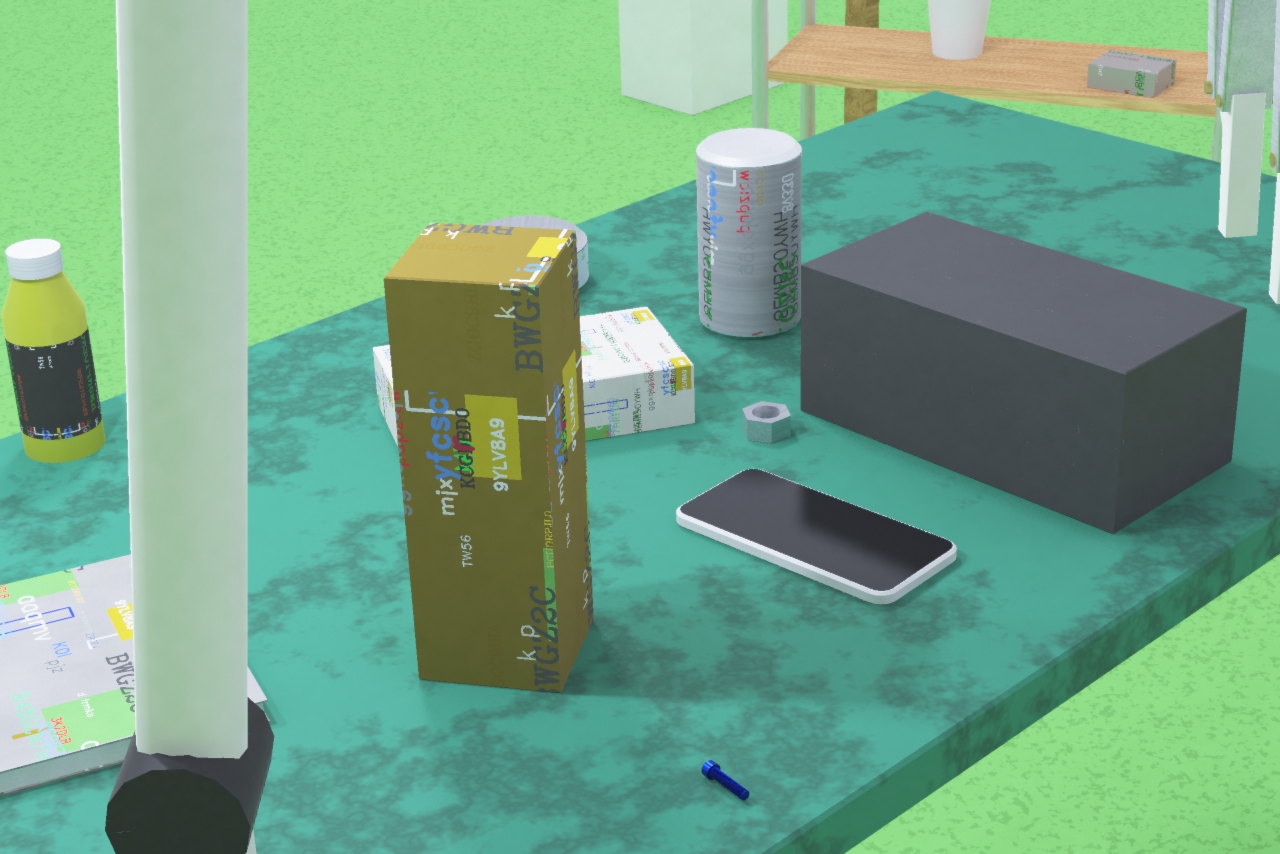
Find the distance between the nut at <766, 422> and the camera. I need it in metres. 1.258
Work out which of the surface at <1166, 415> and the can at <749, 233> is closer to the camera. surface at <1166, 415>
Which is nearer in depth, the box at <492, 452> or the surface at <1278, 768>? box at <492, 452>
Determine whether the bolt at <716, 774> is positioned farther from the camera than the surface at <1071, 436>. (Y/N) N
